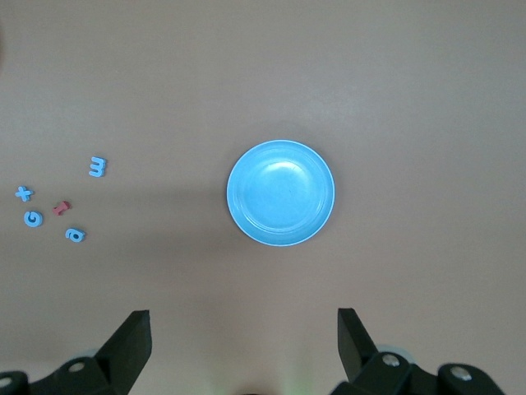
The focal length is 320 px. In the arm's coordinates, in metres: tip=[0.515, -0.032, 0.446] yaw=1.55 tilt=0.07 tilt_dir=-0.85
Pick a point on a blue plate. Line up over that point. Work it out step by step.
Blue plate: at (280, 188)
Where the gripper would land: (268, 192)
Gap right in the picture ~ 0.023 m
Gap up in the picture ~ 0.006 m
Picture right, in the arm's axes = (cos(yaw), sin(yaw)) = (cos(1.55), sin(1.55)) = (0.021, 1.000)
Picture up, in the arm's axes = (-sin(yaw), cos(yaw)) = (-1.000, 0.021)
Move = gap right * picture right + gap up * picture up = 0.023 * (0.021, 1.000) + 0.006 * (-1.000, 0.021) = (-0.006, 0.023) m
New position = tip + move = (0.515, -0.032) + (-0.006, 0.023) = (0.509, -0.009) m
Distance to move = sqrt((-0.006)**2 + 0.023**2) = 0.024 m
Lined up to begin with (within 0.02 m)? 0.024 >= 0.02, so no
